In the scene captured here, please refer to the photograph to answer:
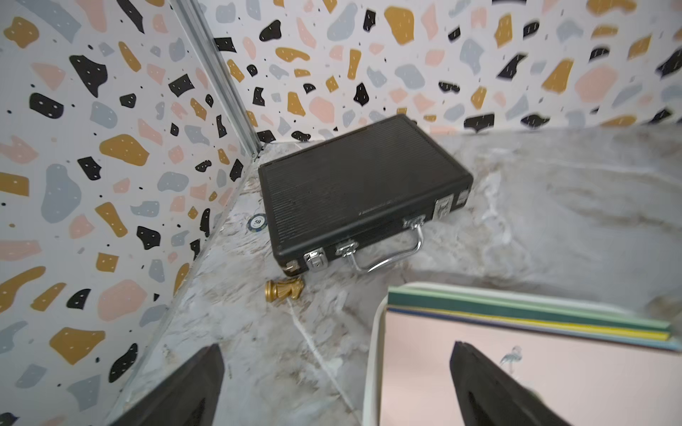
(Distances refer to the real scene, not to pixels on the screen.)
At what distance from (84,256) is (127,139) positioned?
0.167 metres

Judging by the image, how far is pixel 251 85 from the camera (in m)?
0.516

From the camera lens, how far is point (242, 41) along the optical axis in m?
0.455

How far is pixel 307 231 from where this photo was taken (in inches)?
12.64

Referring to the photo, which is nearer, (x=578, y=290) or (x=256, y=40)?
(x=578, y=290)

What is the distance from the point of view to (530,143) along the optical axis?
457 millimetres

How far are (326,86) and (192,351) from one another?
0.487 metres

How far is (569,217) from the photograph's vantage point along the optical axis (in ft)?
1.155

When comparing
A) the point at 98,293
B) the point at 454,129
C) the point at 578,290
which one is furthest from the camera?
the point at 454,129

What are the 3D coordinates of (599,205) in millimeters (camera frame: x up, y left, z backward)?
(23, -393, -356)

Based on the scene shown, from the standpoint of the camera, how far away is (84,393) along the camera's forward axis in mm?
317

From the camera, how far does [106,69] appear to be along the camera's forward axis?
33.2 centimetres

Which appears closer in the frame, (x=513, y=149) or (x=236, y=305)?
(x=236, y=305)

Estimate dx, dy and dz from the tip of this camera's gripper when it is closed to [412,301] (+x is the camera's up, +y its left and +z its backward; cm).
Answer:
(-2.6, -7.7, -14.7)

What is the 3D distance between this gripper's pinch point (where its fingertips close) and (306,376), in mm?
220

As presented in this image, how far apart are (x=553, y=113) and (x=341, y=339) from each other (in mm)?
545

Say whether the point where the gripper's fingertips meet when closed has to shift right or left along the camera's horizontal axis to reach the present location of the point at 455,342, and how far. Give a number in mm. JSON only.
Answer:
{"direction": "right", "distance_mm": 46}

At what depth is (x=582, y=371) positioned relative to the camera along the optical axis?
0.204 metres

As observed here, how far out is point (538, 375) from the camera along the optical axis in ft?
0.679

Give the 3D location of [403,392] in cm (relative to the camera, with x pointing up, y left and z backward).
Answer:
(-14.4, -6.0, -21.6)

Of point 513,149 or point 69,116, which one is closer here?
point 69,116

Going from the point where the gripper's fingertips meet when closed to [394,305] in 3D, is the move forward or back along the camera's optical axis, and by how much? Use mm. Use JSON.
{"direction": "forward", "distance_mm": 146}

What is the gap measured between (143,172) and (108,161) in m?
0.050

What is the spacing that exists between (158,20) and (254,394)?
552 mm

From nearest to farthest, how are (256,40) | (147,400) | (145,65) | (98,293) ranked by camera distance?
1. (147,400)
2. (98,293)
3. (145,65)
4. (256,40)

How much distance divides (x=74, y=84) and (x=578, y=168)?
75.0cm

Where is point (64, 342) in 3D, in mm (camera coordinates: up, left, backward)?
(-142, 342, -299)
